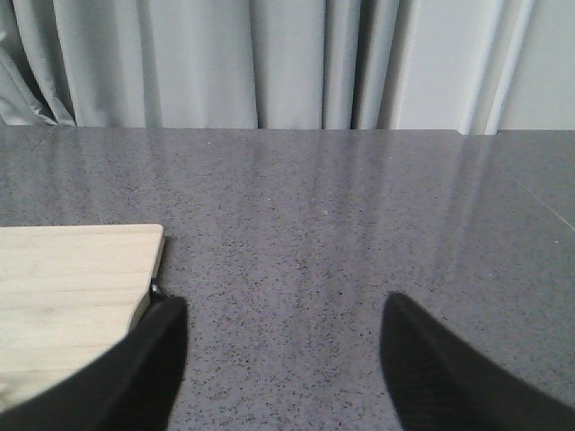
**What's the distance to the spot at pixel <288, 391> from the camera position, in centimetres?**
31.1 centimetres

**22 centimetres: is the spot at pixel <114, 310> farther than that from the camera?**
yes

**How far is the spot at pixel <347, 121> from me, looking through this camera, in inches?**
30.5 inches

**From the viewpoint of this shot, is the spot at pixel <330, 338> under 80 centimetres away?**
yes

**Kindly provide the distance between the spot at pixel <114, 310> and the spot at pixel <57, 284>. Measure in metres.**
0.062 metres

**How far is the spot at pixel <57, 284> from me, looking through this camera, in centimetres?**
36.8 centimetres

